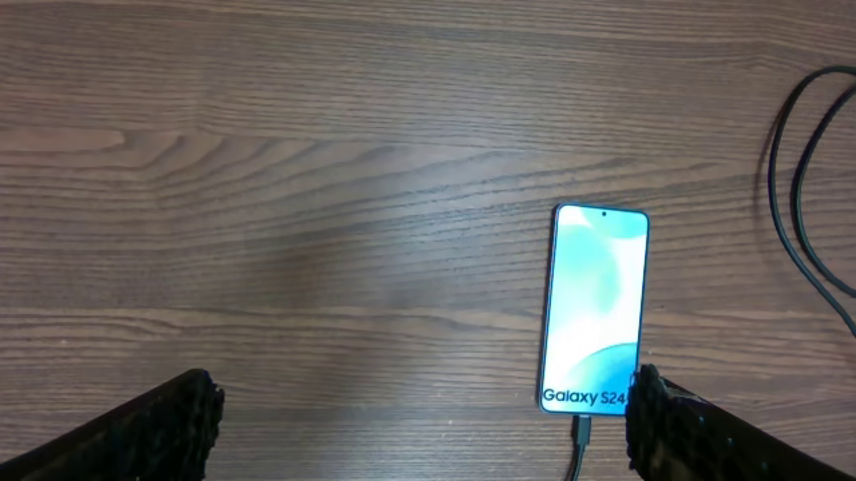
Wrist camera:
With respect to the gripper tips, the lateral displacement of the phone seen at (595, 285) is 12.7 centimeters right.
The axial distance from the jaws to the phone seen at (595, 285) is 21.1 centimeters.
